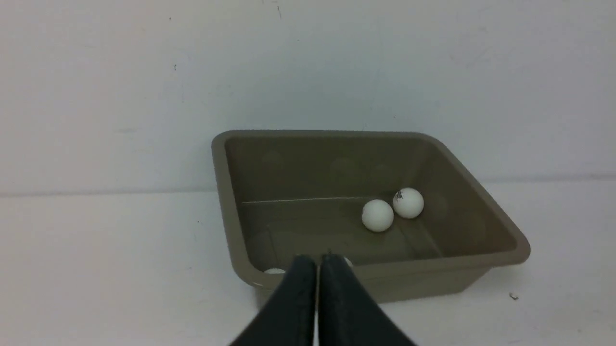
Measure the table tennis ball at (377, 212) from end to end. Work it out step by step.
Physical size: about 4.1 cm
Endpoints: (377, 199), (377, 231)
Size in the image = 231 - 199 = 32 px
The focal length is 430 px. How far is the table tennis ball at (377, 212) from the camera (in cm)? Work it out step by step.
Depth = focal length * physical size / size in the image = 430 * 4.1 / 32 = 55.1 cm
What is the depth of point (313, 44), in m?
0.470
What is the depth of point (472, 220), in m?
0.521
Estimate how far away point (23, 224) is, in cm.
46.4
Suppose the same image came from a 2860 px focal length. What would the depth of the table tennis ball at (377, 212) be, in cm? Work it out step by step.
Depth = focal length * physical size / size in the image = 2860 * 4.1 / 32 = 366.4 cm
